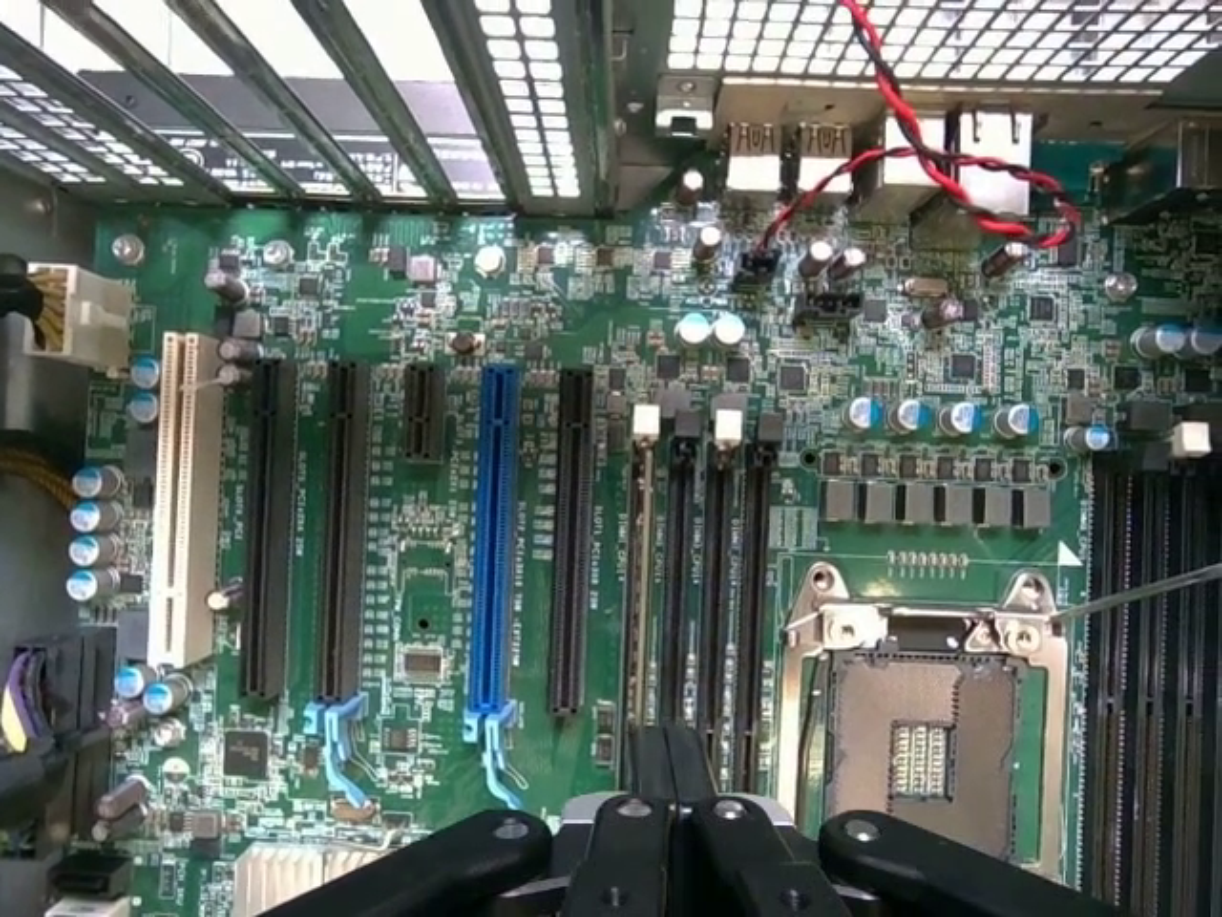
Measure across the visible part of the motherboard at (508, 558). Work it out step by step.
Real size ≈ 26.7 cm
Opposite edges: (109, 563), (1088, 552)
Size in the image = √((1088 - 109)² + (563 - 552)²) = 979 px
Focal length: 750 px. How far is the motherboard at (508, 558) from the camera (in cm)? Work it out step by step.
Depth = focal length · real size / size in the image = 750 · 26.7 / 979 = 20.5 cm
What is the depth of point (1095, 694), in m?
0.20
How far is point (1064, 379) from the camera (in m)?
0.20
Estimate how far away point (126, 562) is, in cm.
20.4
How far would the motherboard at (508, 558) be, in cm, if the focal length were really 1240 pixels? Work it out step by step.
Depth = focal length · real size / size in the image = 1240 · 26.7 / 979 = 33.8 cm
